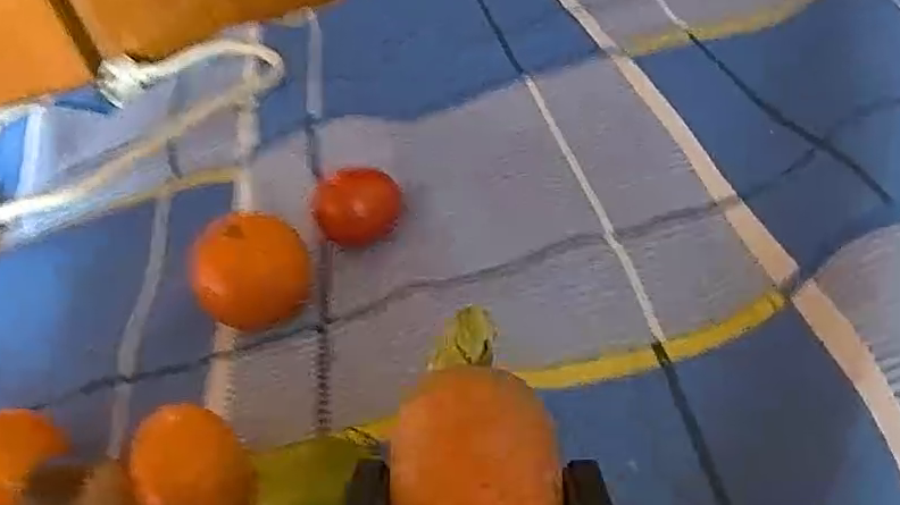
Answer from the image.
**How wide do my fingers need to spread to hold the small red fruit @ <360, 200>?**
0.030 meters

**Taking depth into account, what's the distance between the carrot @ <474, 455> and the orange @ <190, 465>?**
0.089 meters

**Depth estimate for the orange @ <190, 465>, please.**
0.158 meters

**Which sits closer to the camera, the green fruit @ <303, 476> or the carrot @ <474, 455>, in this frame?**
The carrot

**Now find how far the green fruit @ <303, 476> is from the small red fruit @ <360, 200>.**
0.110 meters

